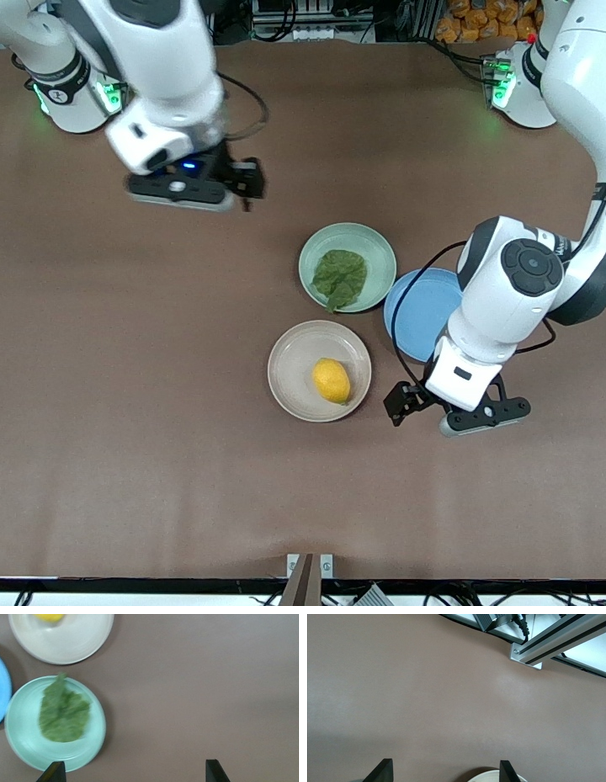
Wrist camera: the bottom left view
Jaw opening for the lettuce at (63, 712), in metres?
It's about 0.094 m across.

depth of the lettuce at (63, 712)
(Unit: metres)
The lettuce at (63, 712) sits about 0.464 m away.

